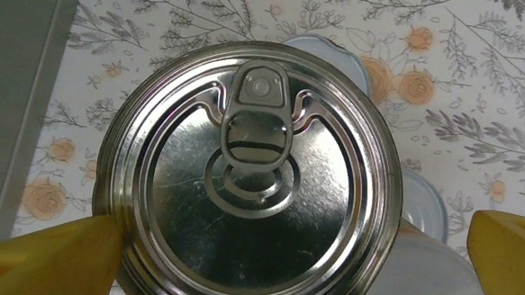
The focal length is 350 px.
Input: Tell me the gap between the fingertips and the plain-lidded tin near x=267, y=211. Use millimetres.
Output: Approximately 9 millimetres.
